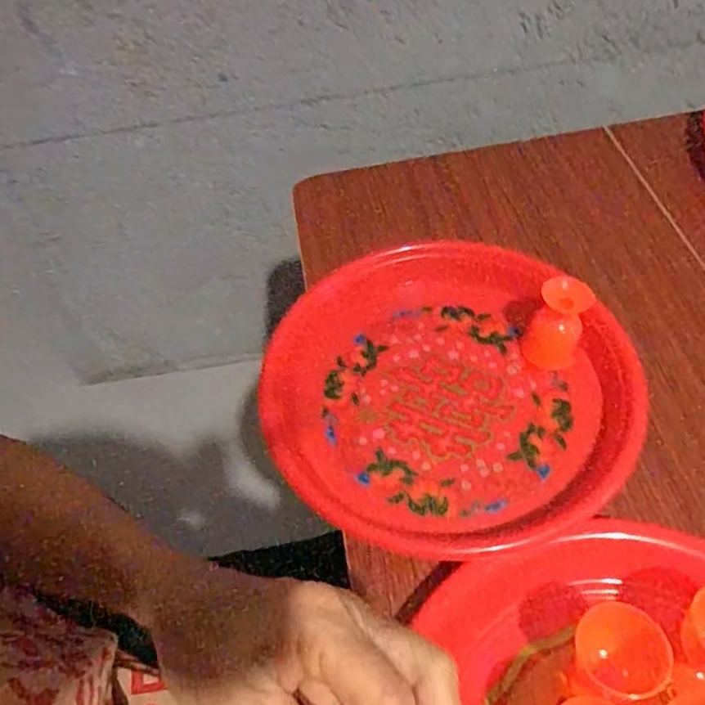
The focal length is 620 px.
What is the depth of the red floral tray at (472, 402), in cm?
44.1
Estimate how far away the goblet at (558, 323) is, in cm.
43.8
